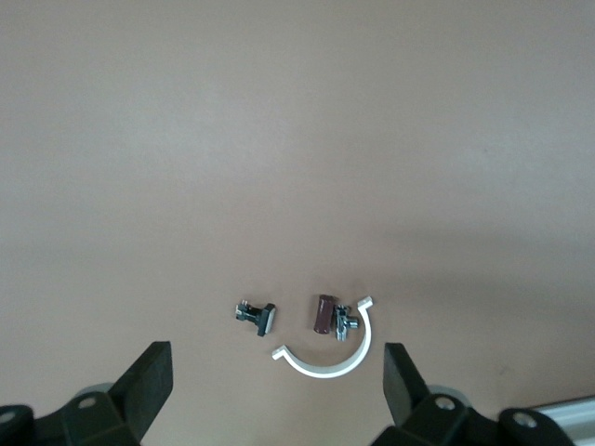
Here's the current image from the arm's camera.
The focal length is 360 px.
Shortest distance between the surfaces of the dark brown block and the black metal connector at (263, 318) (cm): 7.0
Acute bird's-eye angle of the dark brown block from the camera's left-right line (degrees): 82
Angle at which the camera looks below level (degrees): 82
